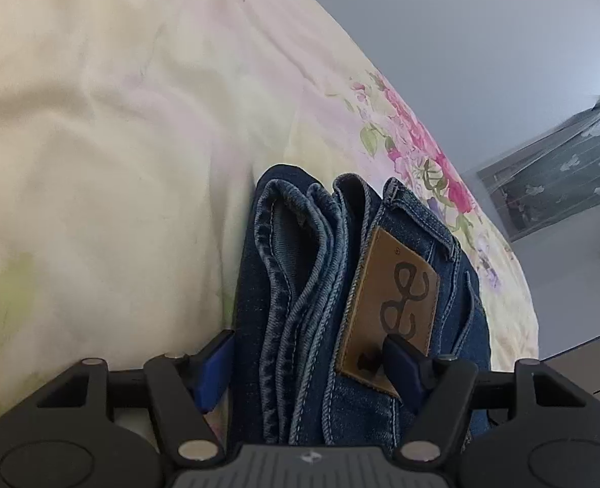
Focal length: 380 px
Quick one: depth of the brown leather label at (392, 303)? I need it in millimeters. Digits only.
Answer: 169
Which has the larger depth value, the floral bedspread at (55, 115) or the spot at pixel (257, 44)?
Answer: spot at pixel (257, 44)
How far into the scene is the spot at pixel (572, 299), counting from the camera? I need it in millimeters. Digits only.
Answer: 2576
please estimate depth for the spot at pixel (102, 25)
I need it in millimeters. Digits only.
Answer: 133
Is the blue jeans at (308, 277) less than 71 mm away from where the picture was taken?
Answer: nope
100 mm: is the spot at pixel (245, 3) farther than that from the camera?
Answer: yep
